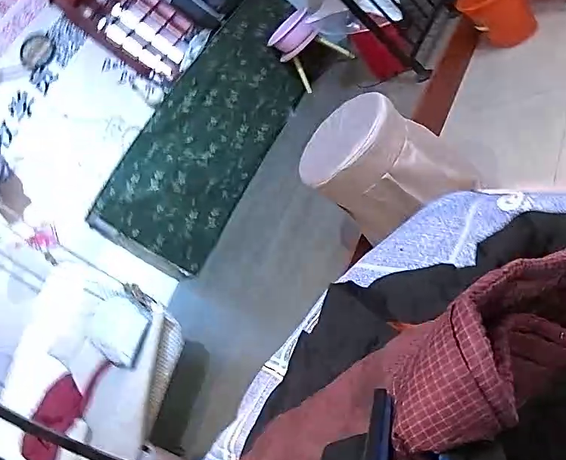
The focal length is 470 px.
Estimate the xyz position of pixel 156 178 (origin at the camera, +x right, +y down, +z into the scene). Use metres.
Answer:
(-0.756, -0.310, 2.684)

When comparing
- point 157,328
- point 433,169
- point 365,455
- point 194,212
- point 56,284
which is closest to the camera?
point 365,455

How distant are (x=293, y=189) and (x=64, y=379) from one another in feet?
4.733

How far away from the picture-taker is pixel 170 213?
8.882 feet

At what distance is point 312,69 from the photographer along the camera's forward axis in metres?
3.094

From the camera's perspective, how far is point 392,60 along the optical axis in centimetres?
201.0

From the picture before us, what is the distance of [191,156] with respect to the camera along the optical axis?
2.776m

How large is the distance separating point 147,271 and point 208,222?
0.564 metres

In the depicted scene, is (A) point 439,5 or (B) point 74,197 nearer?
(A) point 439,5

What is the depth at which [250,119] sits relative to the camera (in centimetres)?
294.6

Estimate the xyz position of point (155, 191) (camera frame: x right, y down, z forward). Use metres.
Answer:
(-0.755, -0.231, 2.676)

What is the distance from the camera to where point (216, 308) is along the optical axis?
7.531 feet

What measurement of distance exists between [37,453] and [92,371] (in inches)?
20.02

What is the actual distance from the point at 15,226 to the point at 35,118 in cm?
68.8

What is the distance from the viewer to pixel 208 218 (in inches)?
110.00

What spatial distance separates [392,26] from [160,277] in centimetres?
204.3

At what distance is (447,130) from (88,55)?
2.456 m

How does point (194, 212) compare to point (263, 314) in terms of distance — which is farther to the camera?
point (194, 212)

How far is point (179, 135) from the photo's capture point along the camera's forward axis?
2761 millimetres

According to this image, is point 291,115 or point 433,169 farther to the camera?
point 291,115

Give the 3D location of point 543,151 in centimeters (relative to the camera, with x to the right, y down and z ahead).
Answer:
(79.7, -26.7, 128.9)

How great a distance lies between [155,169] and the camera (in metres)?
2.686

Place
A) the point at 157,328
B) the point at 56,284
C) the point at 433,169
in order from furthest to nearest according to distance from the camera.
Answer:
the point at 56,284 → the point at 157,328 → the point at 433,169
